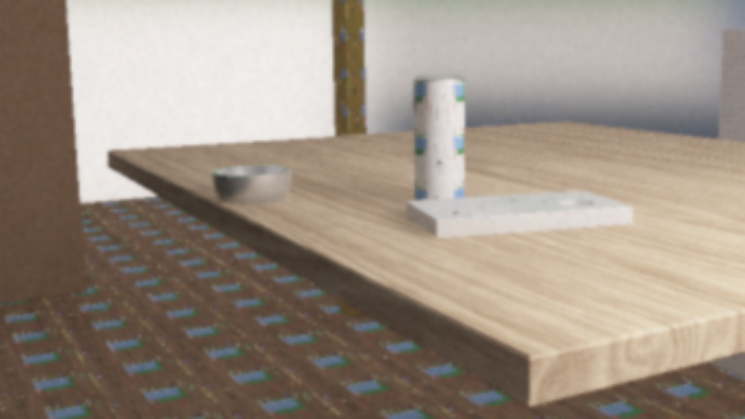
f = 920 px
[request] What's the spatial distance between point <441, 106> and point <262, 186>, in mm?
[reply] Approximately 206 mm
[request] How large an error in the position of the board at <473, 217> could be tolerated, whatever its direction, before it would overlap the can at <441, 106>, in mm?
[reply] Approximately 40 mm
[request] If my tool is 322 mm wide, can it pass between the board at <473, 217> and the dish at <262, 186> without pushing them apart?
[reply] No
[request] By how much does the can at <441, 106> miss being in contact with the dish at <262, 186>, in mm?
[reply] Approximately 137 mm
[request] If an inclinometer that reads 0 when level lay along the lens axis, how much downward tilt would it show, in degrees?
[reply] Approximately 10°
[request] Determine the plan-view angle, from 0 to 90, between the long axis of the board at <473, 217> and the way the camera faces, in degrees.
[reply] Approximately 77°
